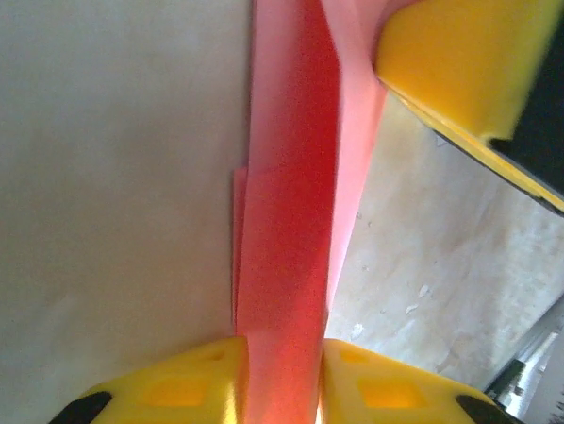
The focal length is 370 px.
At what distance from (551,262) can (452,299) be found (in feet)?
0.729

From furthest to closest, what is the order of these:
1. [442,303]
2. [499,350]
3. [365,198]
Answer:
[499,350], [442,303], [365,198]

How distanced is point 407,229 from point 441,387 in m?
0.081

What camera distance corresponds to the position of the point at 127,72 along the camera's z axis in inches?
2.38

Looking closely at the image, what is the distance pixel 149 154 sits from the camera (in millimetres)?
67

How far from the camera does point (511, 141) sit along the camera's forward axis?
0.234 ft

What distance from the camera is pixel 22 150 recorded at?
0.179ft

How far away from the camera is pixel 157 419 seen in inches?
2.25

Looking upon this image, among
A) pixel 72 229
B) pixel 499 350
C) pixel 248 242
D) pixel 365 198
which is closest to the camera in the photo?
pixel 72 229

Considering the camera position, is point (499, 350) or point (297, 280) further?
point (499, 350)

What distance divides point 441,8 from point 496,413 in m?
0.078

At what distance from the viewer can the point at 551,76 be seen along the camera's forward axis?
0.220 feet

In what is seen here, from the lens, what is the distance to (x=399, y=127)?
115mm

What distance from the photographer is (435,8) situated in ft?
0.264

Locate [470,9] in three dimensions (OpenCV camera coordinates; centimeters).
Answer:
(3.7, -4.0, 7.4)

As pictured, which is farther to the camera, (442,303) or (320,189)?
(442,303)

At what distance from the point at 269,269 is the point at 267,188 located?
2.0 centimetres

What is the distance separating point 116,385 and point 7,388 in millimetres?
19

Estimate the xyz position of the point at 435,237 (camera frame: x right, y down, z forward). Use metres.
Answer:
(0.066, 0.011, 0.159)

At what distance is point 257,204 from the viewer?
85mm

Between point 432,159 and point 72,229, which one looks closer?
point 72,229

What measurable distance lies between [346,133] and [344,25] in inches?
0.99

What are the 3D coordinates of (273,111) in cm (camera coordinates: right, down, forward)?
(-0.2, -2.1, 7.9)
